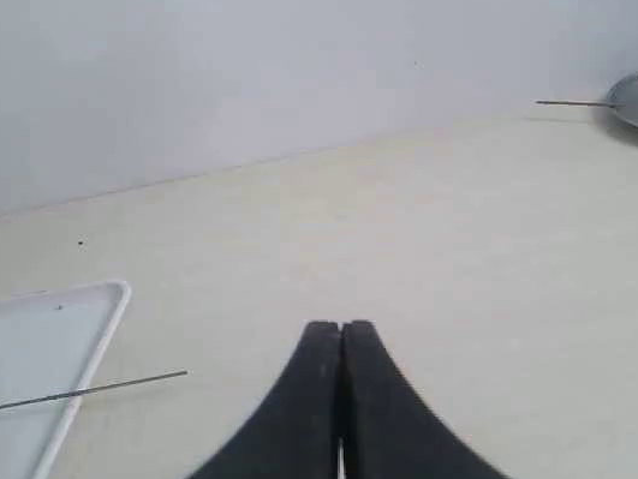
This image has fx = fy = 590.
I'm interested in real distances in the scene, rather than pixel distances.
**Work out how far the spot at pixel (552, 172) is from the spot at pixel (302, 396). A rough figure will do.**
51 centimeters

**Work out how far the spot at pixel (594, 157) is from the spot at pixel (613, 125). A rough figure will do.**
7 centimeters

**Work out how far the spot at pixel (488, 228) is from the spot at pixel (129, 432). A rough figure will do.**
31 centimeters

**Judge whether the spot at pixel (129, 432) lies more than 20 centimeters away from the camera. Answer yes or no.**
Yes

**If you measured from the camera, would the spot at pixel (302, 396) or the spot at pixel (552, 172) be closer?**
The spot at pixel (302, 396)

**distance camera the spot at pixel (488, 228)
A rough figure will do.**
49 centimeters

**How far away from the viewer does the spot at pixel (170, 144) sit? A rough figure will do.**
68 centimeters

